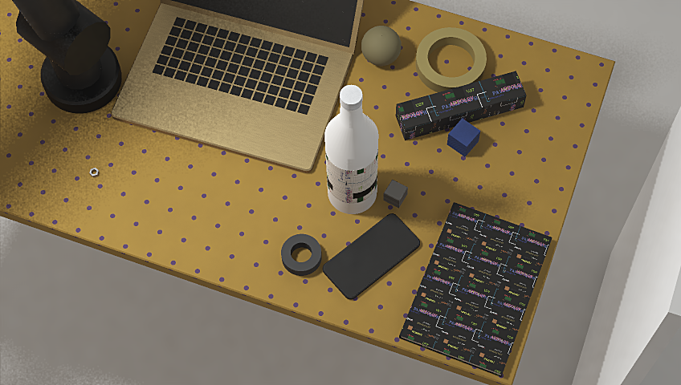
Can you tell how far the cube at [463, 137] is from the camera in centimeters? Round it. Spell it out.
One hundred ninety-two centimetres.
depth from camera for point [356, 110]
[centimeters] Round it. Spell it out.
One hundred sixty-six centimetres.
Checking: how far is the ball at [381, 46] from the bottle at [352, 155] in centimeters? Round it. Spell it out.
Thirty centimetres.
Estimate the camera's range to the ball at [381, 46]. [centimeters] Round it. Spell it out.
One hundred ninety-six centimetres.
